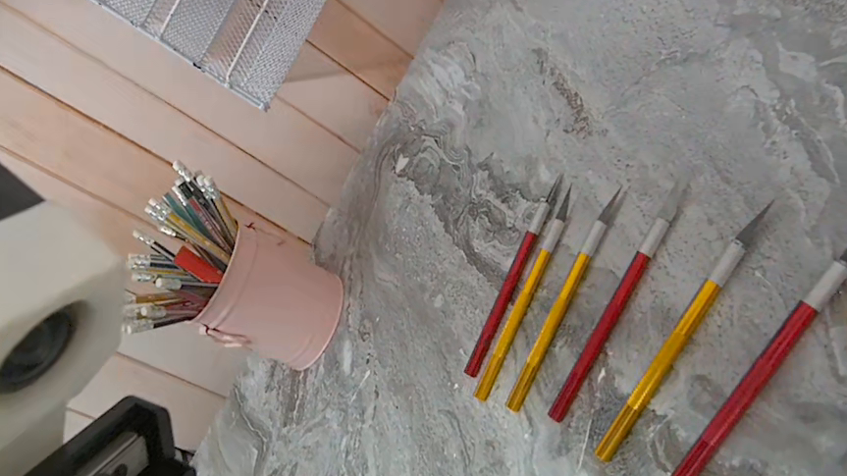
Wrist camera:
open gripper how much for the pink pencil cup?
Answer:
0.113 m.
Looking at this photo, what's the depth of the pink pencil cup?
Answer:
0.571 m.
